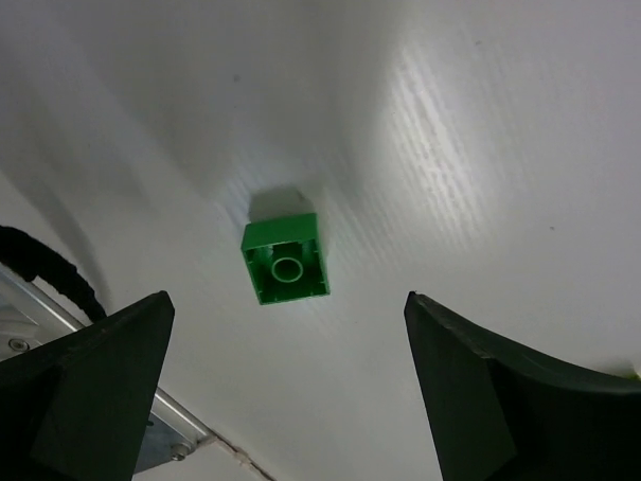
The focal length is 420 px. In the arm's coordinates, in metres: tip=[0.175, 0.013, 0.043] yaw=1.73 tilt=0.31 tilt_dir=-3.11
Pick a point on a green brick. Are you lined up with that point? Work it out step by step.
Green brick: pixel (282, 248)
Going straight down, the gripper lands at: (286, 260)
Error right in the image ≈ -0.001 m
Error up in the image ≈ 0.003 m
Image right, in the arm's axes = (cos(yaw), sin(yaw)) = (cos(1.73), sin(1.73)) = (-0.159, 0.987)
Image up, in the arm's axes = (-sin(yaw), cos(yaw)) = (-0.987, -0.159)
Move = error right × image right + error up × image up = -0.001 × (-0.159, 0.987) + 0.003 × (-0.987, -0.159) = (-0.003, -0.001) m
New position = tip + move = (0.175, 0.013) + (-0.003, -0.001) = (0.172, 0.012) m
Length of the move = √((-0.003)² + (-0.001)²) = 0.003 m
Lined up (within 0.02 m)? 0.003 < 0.02, so yes
